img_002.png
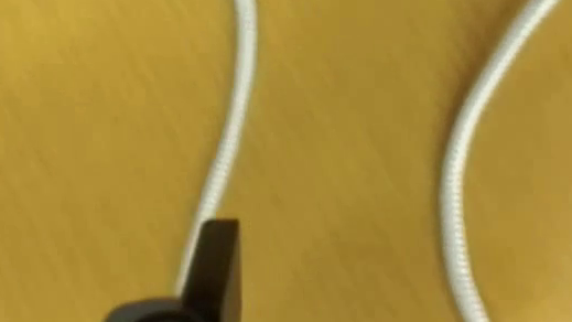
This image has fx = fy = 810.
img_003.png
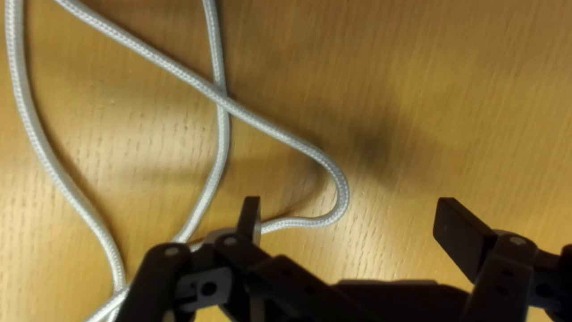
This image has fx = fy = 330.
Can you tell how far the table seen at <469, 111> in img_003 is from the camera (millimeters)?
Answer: 188
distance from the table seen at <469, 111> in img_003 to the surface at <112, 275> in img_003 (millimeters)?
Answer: 223
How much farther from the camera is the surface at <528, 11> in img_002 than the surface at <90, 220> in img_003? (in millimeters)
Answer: 85
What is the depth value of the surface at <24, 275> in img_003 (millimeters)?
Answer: 179
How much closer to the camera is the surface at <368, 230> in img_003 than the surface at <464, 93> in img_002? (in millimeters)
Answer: 67
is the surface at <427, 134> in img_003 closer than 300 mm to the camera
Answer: yes
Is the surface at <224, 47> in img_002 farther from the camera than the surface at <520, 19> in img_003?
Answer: yes
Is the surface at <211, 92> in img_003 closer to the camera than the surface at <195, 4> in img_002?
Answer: yes
